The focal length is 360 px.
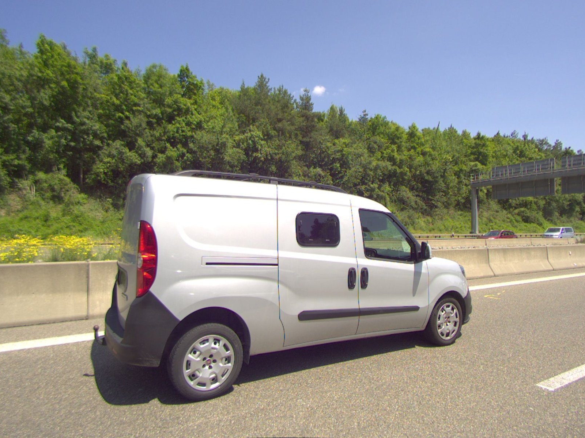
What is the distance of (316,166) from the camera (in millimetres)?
43979

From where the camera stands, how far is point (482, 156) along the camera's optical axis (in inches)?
2501

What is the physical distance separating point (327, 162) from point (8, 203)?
108 feet

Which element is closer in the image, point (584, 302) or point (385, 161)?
point (584, 302)

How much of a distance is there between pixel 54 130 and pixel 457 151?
2255 inches

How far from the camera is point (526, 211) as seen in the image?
63.3 metres

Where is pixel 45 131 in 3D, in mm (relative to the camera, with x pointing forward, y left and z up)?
(30908, 21415, 7255)

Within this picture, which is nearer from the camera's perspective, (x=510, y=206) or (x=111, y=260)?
(x=111, y=260)

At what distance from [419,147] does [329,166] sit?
17.8 m

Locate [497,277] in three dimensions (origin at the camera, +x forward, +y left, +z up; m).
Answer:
(10.14, -5.71, -1.58)

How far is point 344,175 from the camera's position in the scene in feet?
147

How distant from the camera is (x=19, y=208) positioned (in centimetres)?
2793

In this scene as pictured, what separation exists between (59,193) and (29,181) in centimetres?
233

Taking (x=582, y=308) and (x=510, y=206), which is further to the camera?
(x=510, y=206)

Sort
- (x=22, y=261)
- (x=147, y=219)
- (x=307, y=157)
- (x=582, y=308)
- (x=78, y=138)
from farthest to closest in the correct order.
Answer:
(x=307, y=157), (x=78, y=138), (x=582, y=308), (x=22, y=261), (x=147, y=219)

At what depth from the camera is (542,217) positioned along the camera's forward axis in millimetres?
65460

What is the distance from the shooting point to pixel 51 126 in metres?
32.7

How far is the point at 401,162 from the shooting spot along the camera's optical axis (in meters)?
50.4

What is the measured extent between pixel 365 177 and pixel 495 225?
84.9 feet

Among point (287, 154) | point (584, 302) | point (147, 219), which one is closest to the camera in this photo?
point (147, 219)

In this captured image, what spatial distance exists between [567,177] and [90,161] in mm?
49294

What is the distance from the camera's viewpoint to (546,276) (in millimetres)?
10623

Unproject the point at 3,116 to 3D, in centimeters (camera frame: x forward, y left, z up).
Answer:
(2771, 2244, 764)
